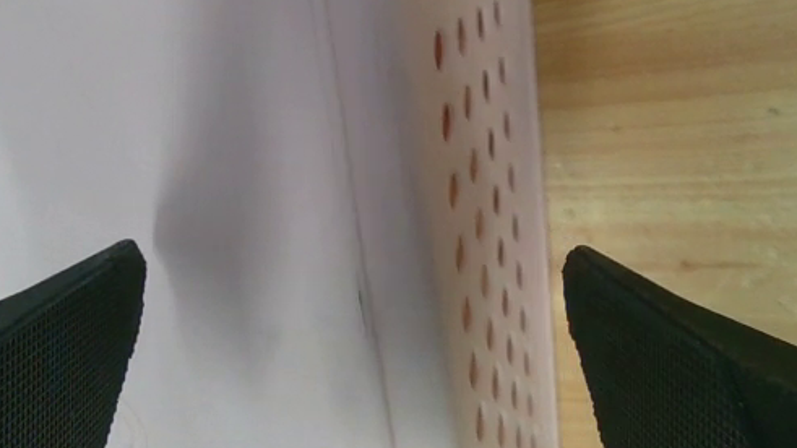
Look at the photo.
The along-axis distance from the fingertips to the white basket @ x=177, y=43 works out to 2.2 centimetres.
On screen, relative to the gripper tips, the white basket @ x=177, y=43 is higher.
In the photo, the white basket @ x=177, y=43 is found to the left of the gripper.
